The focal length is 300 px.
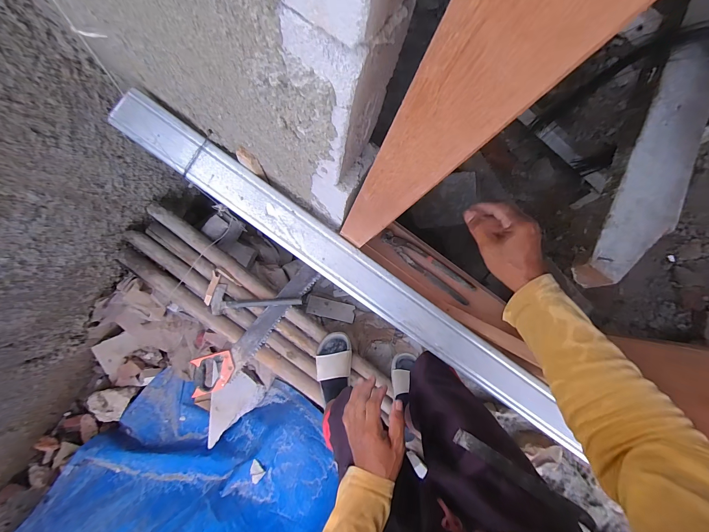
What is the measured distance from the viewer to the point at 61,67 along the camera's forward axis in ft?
1.638

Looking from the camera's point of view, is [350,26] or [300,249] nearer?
[350,26]

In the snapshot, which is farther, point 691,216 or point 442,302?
point 691,216

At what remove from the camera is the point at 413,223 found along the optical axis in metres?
1.146

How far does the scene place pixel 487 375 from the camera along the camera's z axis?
521 millimetres

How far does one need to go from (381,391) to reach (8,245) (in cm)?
84.6

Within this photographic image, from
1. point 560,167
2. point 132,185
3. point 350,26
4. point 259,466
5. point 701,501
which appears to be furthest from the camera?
point 560,167

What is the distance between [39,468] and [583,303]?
243.3 cm

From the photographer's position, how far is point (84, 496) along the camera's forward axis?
3.748 ft

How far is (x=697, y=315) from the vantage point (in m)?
1.280

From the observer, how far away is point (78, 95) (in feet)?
1.804

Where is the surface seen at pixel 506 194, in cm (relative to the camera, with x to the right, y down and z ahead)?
(64.8, -30.7, 127.3)

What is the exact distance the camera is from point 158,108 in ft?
1.621

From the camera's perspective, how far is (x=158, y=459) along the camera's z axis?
1.137 meters

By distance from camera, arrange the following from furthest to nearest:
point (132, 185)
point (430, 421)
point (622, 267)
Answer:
point (132, 185) → point (430, 421) → point (622, 267)

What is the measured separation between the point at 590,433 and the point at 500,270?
0.619 ft

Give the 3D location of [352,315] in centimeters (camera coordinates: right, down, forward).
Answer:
(-0.7, 20.5, 123.5)

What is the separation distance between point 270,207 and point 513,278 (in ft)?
1.248

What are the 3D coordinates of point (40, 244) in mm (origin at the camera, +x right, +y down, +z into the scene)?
(-732, -50, 695)

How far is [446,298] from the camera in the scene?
1.964ft

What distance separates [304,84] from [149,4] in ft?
0.522

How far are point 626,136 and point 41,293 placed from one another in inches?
53.26

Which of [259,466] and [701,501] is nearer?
[701,501]
